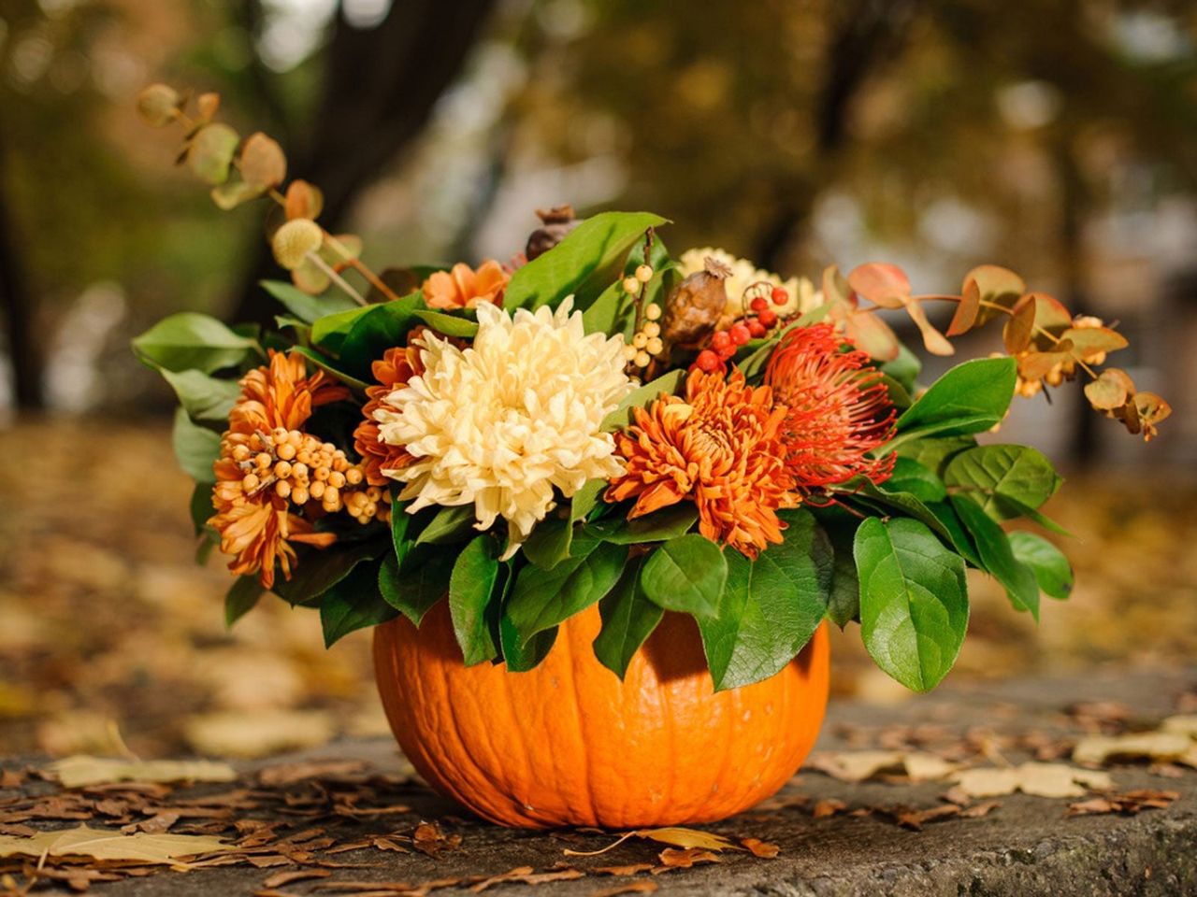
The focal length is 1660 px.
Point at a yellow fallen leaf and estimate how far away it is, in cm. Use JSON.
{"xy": [136, 770], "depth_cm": 92.8}
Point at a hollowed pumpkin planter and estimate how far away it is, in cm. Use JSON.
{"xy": [598, 727], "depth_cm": 76.2}
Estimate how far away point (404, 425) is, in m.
0.708
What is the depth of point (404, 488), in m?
0.740
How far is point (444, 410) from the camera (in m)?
0.698
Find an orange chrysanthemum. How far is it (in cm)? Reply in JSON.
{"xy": [252, 498], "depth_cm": 74.6}
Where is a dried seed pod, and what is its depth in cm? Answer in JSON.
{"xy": [696, 306], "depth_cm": 74.5}
